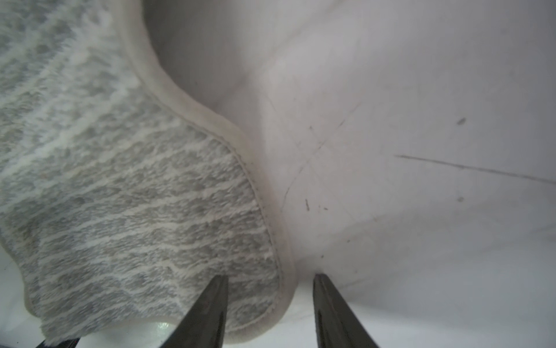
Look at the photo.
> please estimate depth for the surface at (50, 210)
Close to 107 millimeters.
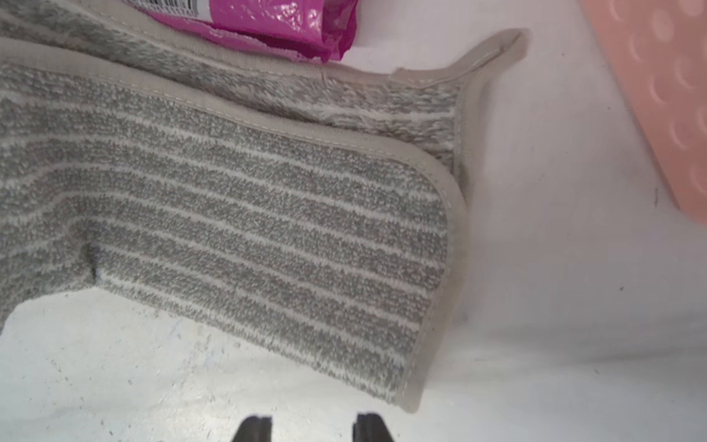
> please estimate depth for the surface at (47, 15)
Close to 138 millimeters.
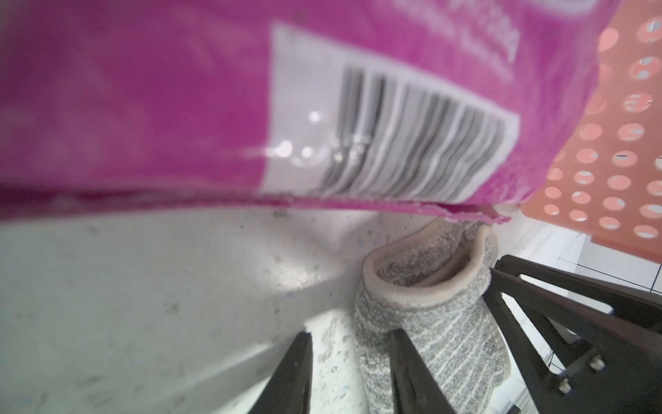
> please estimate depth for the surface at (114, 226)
Close to 53 millimeters.
